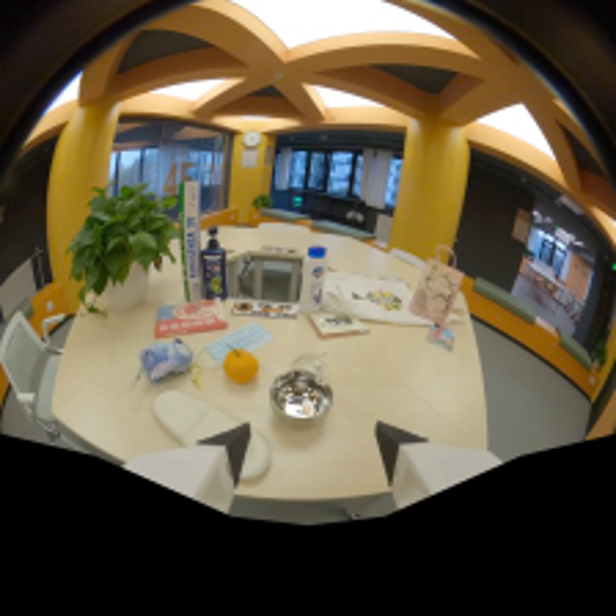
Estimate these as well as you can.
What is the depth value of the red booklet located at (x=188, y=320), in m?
approx. 0.619 m
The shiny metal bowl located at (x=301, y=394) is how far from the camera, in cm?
approx. 41.4 cm
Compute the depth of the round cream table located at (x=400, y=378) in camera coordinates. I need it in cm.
approx. 53.9 cm
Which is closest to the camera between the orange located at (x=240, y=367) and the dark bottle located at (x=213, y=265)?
the orange
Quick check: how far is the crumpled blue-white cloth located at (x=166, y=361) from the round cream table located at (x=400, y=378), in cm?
approx. 53.0 cm
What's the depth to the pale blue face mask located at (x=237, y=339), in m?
approx. 0.598 m
